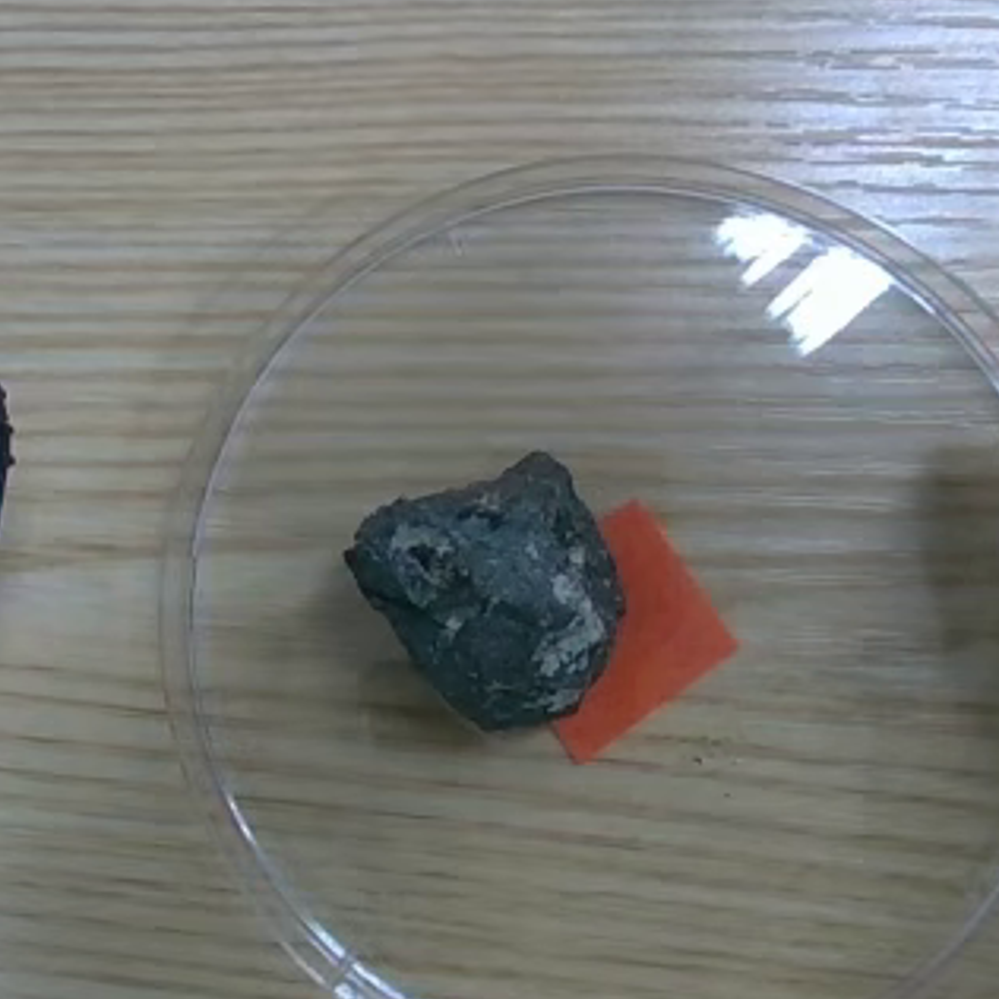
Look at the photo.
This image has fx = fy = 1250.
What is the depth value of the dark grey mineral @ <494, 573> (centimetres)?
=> 11.5 centimetres
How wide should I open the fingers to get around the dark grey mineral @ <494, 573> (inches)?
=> 0.8 inches
